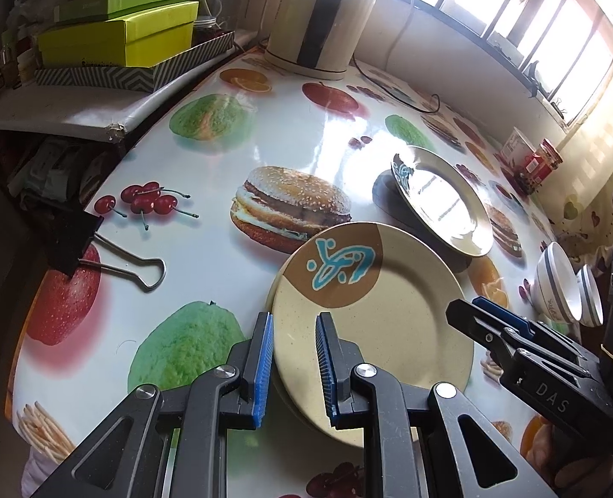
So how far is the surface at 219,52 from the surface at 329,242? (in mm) The segment joining the surface at 219,52 and the surface at 329,242 has a length of 397 millimeters.
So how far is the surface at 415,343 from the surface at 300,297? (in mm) The segment joining the surface at 415,343 and the surface at 300,297 has a length of 88 millimeters.
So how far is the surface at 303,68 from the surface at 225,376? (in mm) The segment joining the surface at 303,68 and the surface at 225,376 has a length of 410 millimeters.
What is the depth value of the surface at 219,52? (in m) The surface at 219,52 appears at a camera distance of 0.33 meters.
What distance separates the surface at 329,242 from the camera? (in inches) Seen from the camera, the surface at 329,242 lies at a depth of 6 inches.
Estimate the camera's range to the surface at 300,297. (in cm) From where the picture was taken, the surface at 300,297 is about 15 centimeters away.
